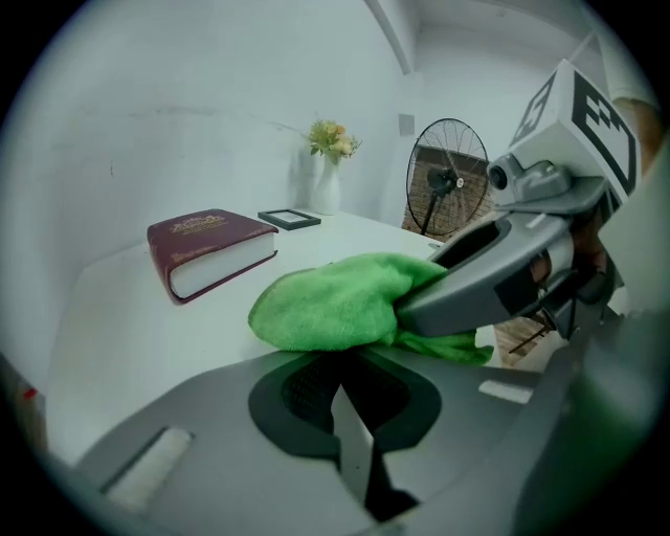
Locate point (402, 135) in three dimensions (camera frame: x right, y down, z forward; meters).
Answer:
(0.653, -1.305, 1.248)

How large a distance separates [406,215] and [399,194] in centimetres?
27.9

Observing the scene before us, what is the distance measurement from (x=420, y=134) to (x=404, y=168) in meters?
0.395

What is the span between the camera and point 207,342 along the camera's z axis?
0.103 metres

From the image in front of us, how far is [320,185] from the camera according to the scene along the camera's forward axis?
0.491 metres

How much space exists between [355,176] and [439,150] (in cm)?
118.1

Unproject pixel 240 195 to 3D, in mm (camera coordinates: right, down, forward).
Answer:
(-270, -197, 379)

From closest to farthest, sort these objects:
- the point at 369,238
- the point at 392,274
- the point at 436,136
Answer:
the point at 392,274
the point at 369,238
the point at 436,136

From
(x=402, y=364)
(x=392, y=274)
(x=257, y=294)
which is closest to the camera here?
(x=402, y=364)

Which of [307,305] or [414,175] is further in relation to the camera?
[414,175]

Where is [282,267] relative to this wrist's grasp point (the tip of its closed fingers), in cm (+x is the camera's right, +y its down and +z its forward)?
(-8.7, -5.1, 10.9)

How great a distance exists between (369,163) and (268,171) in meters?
0.787

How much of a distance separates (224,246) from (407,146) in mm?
1877

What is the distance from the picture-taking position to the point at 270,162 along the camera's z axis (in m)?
0.415

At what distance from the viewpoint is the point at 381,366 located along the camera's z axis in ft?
0.210

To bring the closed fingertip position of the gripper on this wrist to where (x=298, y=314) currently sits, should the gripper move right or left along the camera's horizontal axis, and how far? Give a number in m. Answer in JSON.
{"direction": "left", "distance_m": 0.026}

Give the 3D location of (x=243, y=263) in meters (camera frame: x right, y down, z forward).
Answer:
(-0.125, -0.003, 0.192)

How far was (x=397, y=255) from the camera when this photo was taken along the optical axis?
90 mm

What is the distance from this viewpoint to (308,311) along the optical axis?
0.230 ft

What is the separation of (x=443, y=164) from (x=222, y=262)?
1.978 meters

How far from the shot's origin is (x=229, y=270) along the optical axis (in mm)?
176

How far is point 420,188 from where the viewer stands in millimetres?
1569

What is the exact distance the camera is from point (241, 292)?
0.162m

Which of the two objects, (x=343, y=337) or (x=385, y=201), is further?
(x=385, y=201)

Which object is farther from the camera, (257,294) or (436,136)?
(436,136)

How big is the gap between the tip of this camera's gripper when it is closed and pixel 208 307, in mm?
143

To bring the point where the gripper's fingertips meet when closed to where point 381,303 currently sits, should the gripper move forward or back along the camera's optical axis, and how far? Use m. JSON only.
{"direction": "back", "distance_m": 0.028}
